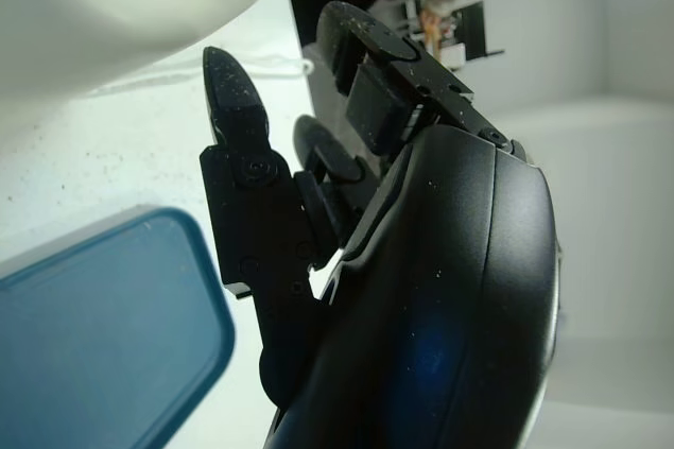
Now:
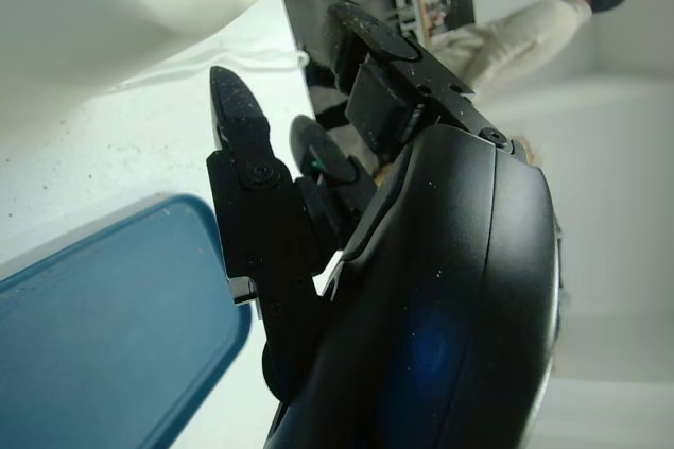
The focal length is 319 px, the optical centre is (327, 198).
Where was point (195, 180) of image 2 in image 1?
[183, 192]
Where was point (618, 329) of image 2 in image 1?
[612, 353]
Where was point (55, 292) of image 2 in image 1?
[14, 315]
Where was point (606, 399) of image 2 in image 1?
[597, 424]
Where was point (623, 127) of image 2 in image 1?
[626, 150]
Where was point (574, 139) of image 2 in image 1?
[577, 159]
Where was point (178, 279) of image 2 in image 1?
[156, 299]
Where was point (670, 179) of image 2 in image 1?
[671, 205]
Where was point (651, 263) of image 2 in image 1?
[648, 288]
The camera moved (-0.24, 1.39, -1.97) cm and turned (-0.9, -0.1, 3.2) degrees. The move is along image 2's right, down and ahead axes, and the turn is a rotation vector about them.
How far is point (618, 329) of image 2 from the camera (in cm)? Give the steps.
Match in image 1: (612, 353)
Lens distortion: small
Corrected for the turn = (612, 353) rotated by (0.9, 0.1, -3.2) degrees = (619, 331)
Parallax in y = 331 - 329 = 2 px, too small to triangulate
Depth ≈ 308.9 cm
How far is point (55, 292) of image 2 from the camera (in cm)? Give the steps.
Match in image 1: (14, 315)
Lens distortion: too large to triangulate
Depth ≈ 19.0 cm
